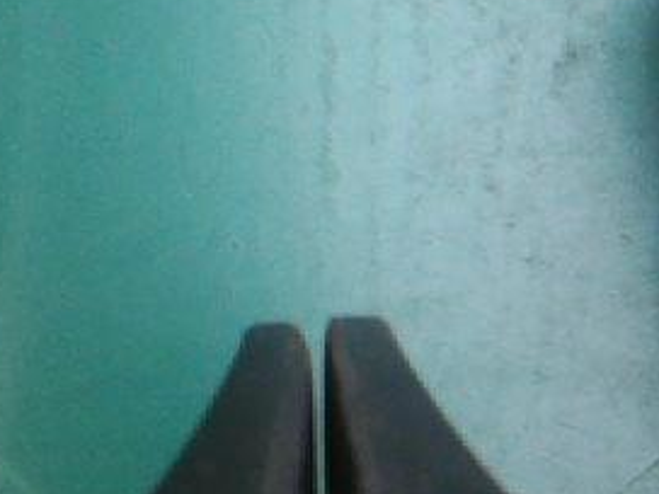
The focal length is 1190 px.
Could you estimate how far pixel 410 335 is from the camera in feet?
0.86

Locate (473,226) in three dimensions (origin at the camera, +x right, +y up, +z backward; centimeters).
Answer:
(3.1, 0.5, -26.3)

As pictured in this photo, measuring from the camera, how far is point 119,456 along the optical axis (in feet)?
0.84

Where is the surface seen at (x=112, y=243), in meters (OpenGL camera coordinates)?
(-0.047, 0.001, -0.259)

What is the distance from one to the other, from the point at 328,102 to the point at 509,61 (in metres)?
0.04

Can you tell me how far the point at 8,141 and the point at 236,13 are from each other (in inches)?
2.25

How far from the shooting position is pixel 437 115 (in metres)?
0.27

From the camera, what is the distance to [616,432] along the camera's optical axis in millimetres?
264

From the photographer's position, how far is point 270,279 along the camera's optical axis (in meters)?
0.26

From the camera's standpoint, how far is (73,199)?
0.26m

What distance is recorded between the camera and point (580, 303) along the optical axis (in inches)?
10.43

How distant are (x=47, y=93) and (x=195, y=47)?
34 mm

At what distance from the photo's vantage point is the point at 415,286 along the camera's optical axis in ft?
0.86

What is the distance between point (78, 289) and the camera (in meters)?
0.26

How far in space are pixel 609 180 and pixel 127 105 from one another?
0.353ft

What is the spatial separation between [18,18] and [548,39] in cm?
11.9

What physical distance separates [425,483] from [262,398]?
1.8 centimetres

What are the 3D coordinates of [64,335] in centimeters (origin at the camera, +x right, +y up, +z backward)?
(-5.6, -1.8, -25.7)
